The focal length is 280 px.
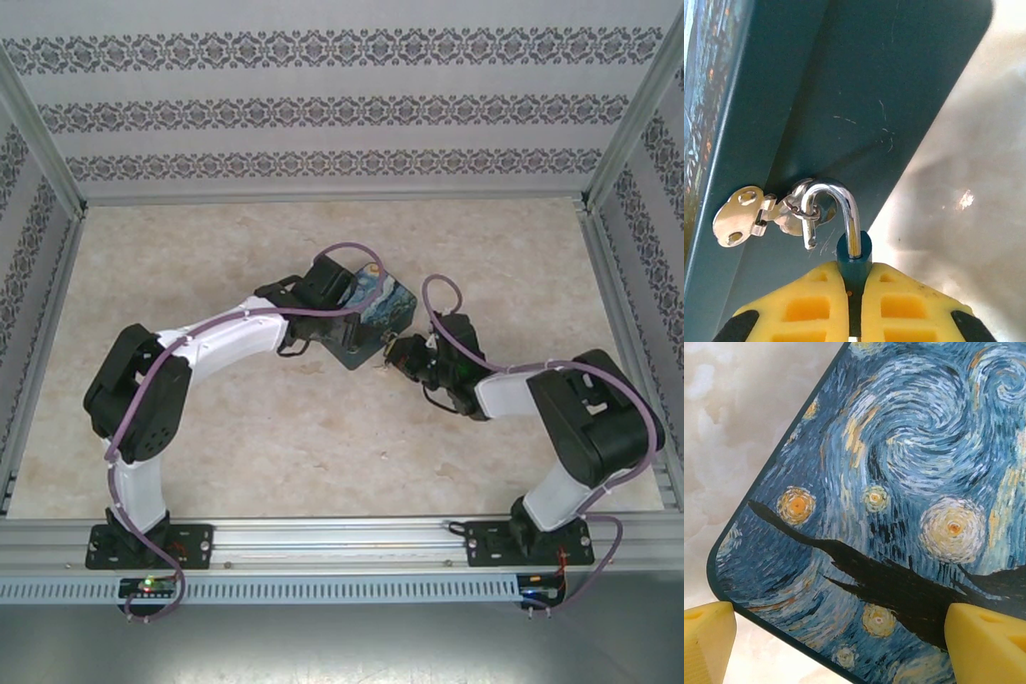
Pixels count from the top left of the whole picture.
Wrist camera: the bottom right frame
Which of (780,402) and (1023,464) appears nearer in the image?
(1023,464)

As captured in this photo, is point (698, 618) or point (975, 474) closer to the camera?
point (698, 618)

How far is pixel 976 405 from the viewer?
112mm

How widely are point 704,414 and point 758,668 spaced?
15.8 centimetres

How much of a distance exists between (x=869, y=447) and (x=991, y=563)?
0.060 meters

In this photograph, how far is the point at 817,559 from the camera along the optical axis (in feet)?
0.345

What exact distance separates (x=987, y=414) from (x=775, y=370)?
5.26 inches

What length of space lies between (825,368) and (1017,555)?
0.510 ft

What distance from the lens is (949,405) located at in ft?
0.368

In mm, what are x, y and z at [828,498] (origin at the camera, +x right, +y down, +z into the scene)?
(-10, -6, 108)

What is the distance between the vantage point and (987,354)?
0.375 feet

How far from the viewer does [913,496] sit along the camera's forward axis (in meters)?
0.108

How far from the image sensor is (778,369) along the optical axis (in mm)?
179

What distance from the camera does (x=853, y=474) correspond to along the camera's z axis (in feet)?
0.358

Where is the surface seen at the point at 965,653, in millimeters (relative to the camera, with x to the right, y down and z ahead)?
(32, 41, 83)

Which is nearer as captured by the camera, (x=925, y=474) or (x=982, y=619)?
(x=982, y=619)

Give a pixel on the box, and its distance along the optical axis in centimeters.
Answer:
(900, 484), 10.9 centimeters

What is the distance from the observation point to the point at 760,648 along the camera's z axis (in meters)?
0.158
